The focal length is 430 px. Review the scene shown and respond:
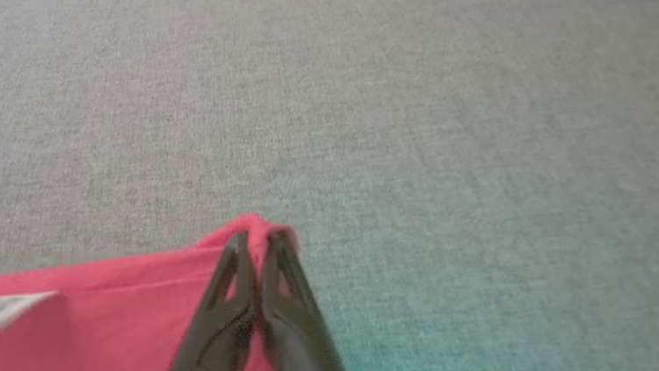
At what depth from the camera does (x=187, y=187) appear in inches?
5.77

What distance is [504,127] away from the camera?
0.169 meters

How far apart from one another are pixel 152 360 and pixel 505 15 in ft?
0.668

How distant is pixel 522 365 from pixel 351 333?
0.046 meters

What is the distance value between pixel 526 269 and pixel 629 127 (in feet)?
0.246

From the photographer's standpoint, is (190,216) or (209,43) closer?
(190,216)

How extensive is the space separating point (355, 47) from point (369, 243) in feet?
0.312

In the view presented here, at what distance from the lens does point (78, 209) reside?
139 millimetres

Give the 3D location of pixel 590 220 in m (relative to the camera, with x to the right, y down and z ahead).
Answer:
(0.081, 0.011, 0.149)

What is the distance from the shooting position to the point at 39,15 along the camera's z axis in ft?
0.711

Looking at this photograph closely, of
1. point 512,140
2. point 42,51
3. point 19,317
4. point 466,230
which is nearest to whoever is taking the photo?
point 19,317

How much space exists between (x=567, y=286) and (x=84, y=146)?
17.1 cm

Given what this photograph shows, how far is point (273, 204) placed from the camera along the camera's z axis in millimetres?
145

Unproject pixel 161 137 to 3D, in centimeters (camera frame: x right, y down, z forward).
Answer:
(-6.5, -1.9, 15.9)

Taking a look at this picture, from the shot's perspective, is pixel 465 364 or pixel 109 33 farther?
pixel 109 33

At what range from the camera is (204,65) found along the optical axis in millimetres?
185

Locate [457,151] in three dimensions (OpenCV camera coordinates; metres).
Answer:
(0.044, -0.012, 0.162)

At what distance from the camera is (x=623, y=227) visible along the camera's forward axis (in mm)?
149

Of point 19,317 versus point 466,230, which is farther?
point 466,230

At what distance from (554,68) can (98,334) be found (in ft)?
0.636

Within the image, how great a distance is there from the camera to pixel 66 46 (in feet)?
0.639

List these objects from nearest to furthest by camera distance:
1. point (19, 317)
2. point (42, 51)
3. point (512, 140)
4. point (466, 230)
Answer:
1. point (19, 317)
2. point (466, 230)
3. point (512, 140)
4. point (42, 51)

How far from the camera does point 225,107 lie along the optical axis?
0.556ft
